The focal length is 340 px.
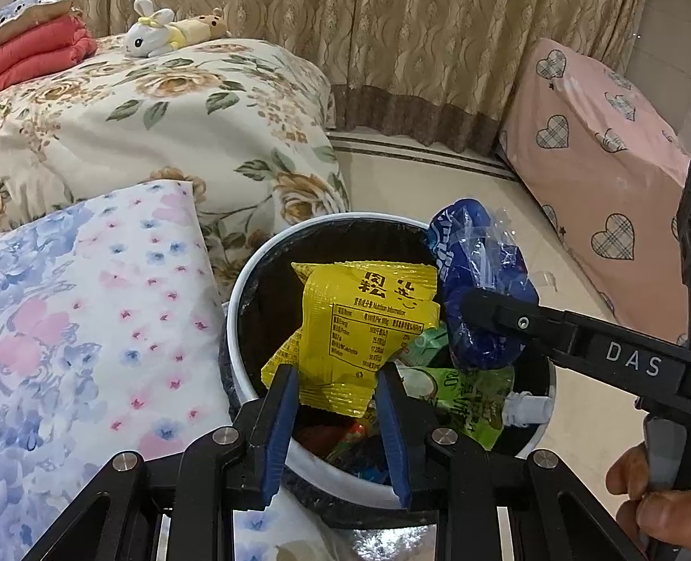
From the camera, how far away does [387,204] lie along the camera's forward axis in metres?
1.229

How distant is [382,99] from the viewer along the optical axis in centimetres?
158.0

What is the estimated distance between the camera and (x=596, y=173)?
105.3 cm

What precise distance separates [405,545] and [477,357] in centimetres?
35.0

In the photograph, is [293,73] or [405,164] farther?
[405,164]

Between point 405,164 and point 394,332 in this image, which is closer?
point 394,332

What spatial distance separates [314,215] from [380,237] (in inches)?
14.34

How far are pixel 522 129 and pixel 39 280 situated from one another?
1886mm

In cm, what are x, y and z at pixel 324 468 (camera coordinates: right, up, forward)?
(-0.8, -7.3, 11.9)

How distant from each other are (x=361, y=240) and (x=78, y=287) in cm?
22.1

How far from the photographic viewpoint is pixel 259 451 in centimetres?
7.2

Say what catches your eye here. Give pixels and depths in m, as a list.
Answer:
- green pouch [466,399]: 0.186 m
- pastel floral quilt [73,310]: 0.184 m
- yellow snack wrapper [361,321]: 0.111 m
- beige floral duvet [156,128]: 0.506 m
- pink heart-print cushion [599,144]: 1.013 m
- round white-rimmed trash bin [239,305]: 0.171 m

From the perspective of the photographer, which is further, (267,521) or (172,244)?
(172,244)

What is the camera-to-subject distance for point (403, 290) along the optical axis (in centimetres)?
12.5

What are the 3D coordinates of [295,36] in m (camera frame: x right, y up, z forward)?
(-0.219, 1.142, 1.287)

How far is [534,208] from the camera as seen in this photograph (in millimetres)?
1467

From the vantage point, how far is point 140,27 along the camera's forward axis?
2.037 feet

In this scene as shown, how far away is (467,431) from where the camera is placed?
170 mm
